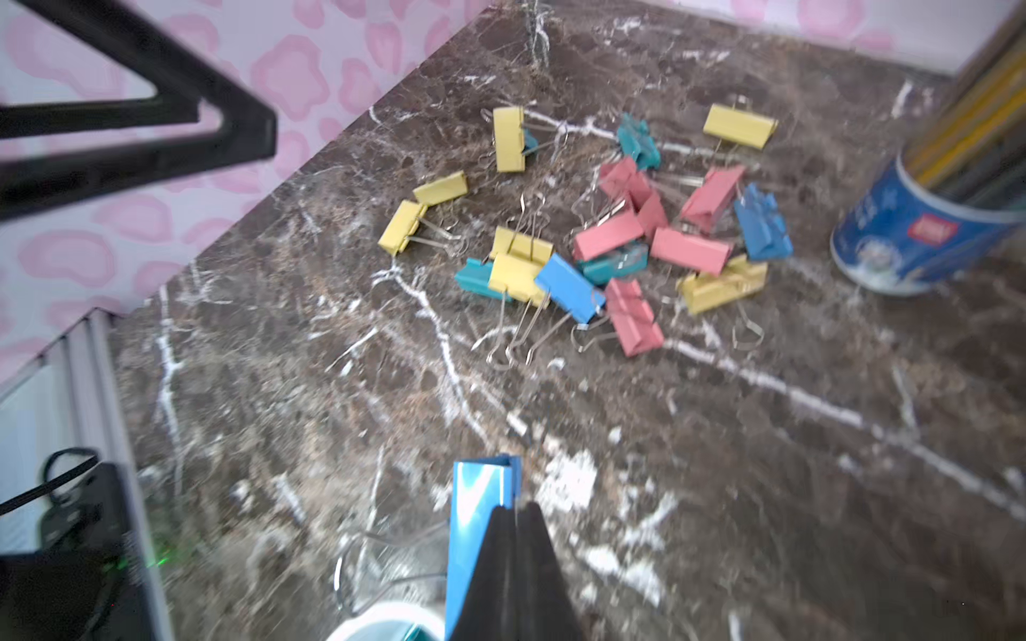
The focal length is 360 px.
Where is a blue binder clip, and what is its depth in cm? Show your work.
Position in the image: (767, 241)
Edge pixels: (750, 183), (772, 258)
Apparent size = sqrt((772 - 750)**2 + (258 - 183)**2) = 78 px
Real size ~ 5.5 cm
Depth = focal length * real size / apparent size = 360 * 5.5 / 78 = 25.4 cm
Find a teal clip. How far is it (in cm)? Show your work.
Position in the image: (625, 261)
Edge pixels: (584, 276), (647, 252)
Apparent size = sqrt((647 - 584)**2 + (276 - 252)**2) = 67 px
Real size ~ 5.1 cm
Depth = focal length * real size / apparent size = 360 * 5.1 / 67 = 27.4 cm
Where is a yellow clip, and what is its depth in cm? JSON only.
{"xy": [707, 290], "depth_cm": 24.7}
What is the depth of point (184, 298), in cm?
40.6
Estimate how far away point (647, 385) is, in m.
0.248
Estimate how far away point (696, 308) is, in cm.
25.4
